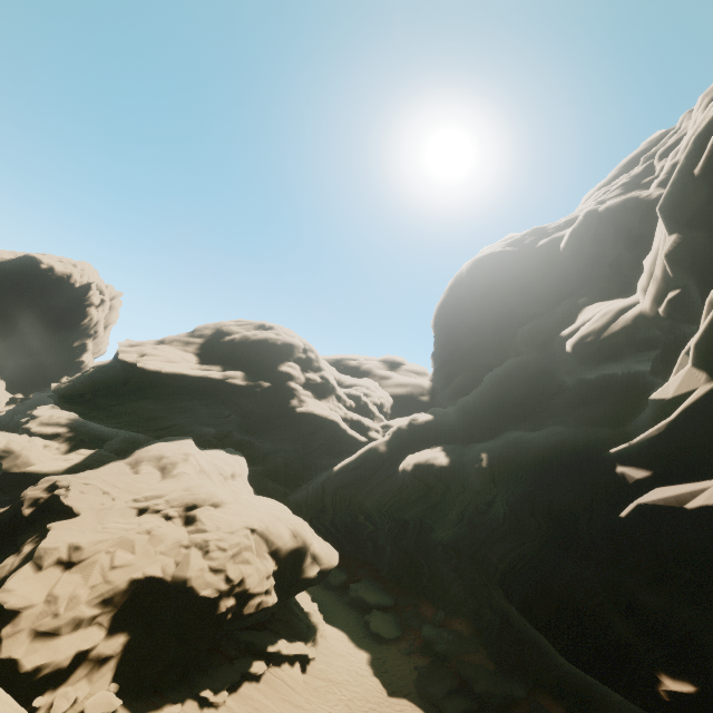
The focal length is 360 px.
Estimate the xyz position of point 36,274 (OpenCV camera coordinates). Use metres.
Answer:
(-46.92, -11.99, 52.22)

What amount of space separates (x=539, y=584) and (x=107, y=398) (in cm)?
3596

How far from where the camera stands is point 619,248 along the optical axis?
3922cm

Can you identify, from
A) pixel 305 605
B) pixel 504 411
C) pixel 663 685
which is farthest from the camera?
pixel 504 411

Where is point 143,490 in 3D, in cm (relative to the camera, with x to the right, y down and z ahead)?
(-1285, 808, 2147)

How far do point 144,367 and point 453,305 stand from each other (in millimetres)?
58536

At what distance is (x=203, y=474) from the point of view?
25594 mm

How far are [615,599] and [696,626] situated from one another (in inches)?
110

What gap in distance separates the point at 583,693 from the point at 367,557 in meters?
21.6

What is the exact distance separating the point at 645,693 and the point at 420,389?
6223 centimetres

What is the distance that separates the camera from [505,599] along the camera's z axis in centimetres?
2070

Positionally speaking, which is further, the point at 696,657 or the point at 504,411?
the point at 504,411

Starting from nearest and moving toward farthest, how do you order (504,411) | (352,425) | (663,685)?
(663,685), (504,411), (352,425)

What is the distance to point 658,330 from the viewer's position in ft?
72.9

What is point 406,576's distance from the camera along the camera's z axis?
3136 centimetres

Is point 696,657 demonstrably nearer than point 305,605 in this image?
Yes

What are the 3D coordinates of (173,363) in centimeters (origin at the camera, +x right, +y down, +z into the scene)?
(-1798, 71, 3497)

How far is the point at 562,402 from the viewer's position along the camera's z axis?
29969mm

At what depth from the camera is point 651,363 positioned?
2488cm

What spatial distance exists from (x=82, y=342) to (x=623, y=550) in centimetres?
7762

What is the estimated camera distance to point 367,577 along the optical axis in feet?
112

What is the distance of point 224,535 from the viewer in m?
18.6

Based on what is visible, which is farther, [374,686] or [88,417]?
[88,417]
